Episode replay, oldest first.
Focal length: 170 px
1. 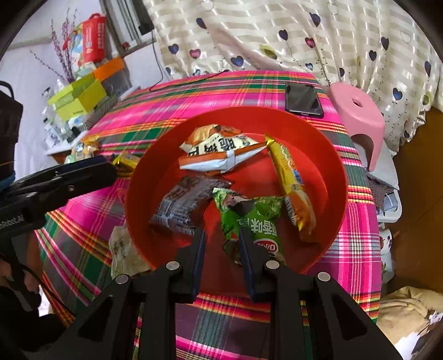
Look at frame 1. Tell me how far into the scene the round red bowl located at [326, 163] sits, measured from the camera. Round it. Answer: 6 inches
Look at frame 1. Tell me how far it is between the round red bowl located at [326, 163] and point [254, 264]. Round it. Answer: 6 inches
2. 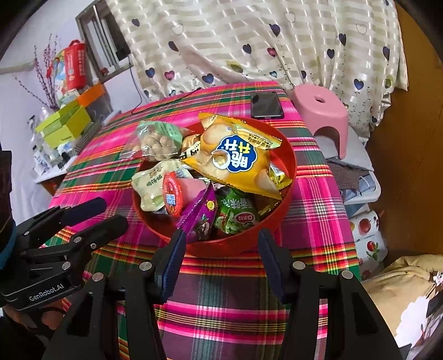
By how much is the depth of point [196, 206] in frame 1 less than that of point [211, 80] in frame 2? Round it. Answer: 18 inches
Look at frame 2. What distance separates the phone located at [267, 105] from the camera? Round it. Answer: 15 inches
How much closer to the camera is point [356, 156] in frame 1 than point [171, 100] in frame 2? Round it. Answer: 15 inches
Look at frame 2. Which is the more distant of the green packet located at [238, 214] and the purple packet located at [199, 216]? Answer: the green packet
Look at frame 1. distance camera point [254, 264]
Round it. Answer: 3 inches
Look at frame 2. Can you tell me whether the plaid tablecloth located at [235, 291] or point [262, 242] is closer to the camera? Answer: point [262, 242]
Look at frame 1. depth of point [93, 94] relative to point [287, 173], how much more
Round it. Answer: 13 inches
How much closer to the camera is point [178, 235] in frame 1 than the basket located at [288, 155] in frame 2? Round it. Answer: 2 inches
